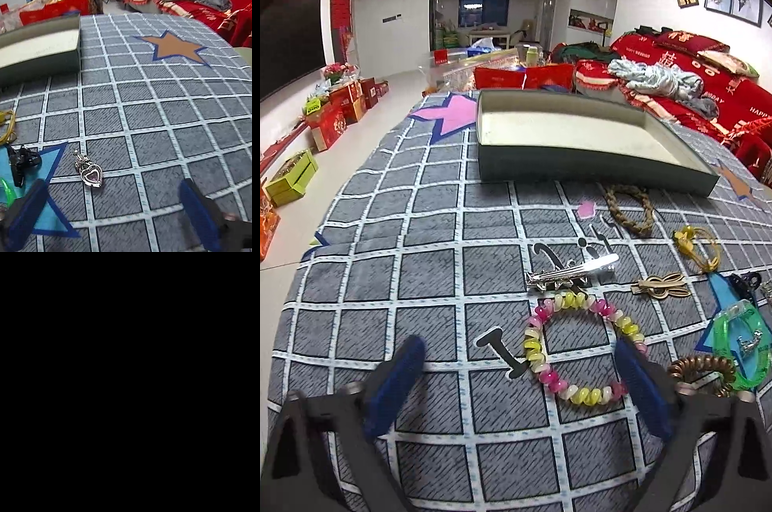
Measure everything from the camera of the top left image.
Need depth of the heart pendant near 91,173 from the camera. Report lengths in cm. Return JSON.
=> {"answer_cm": 14}
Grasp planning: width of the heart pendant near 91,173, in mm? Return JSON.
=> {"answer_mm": 17}
